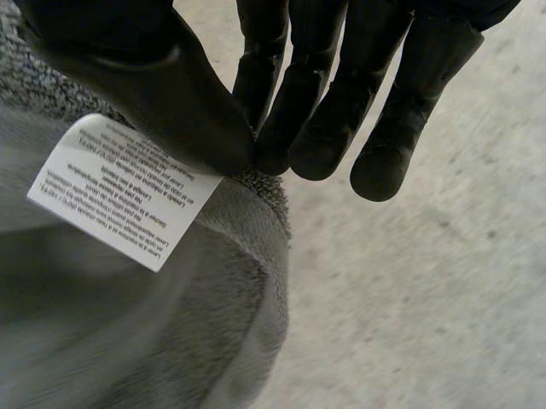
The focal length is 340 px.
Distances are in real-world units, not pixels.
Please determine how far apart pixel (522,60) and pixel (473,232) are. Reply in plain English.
roughly 0.282 metres

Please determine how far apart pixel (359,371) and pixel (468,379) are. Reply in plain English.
roughly 0.137 metres

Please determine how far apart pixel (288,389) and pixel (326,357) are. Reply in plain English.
roughly 0.067 metres

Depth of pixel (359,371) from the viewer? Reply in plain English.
Maybe 0.450 metres.

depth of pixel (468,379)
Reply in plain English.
It's about 0.428 metres away.

